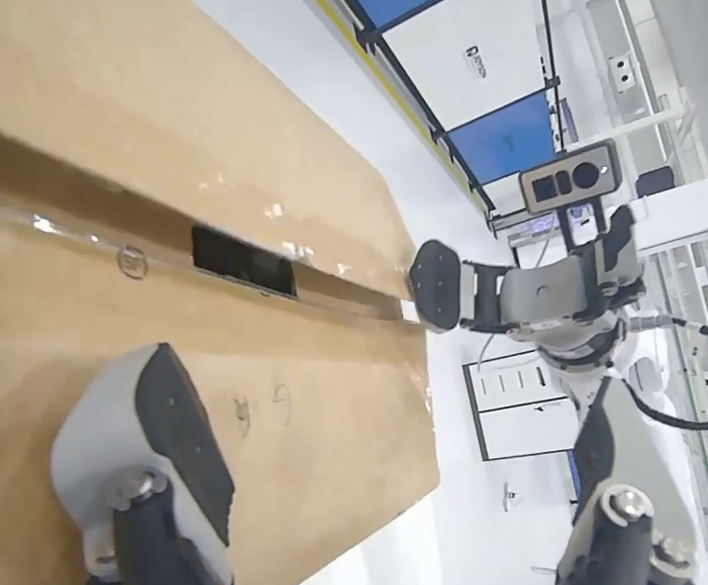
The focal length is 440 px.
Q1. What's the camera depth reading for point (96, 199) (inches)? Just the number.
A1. 5.1

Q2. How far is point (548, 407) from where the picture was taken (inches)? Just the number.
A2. 110.0

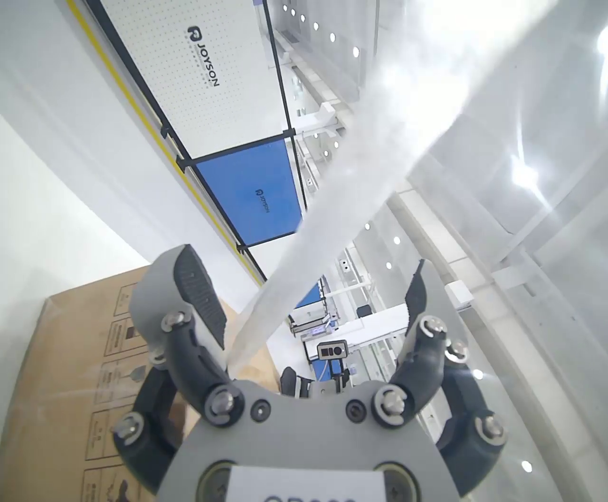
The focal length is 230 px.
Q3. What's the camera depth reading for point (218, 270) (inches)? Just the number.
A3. 91.8

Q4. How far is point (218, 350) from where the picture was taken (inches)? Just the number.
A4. 3.5

